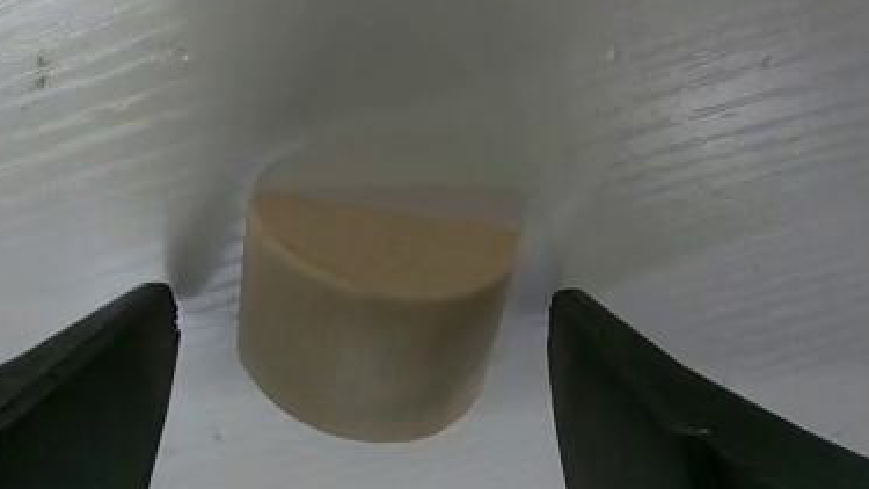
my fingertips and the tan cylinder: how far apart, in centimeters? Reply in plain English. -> The distance separating the tan cylinder from the fingertips is 1.6cm.
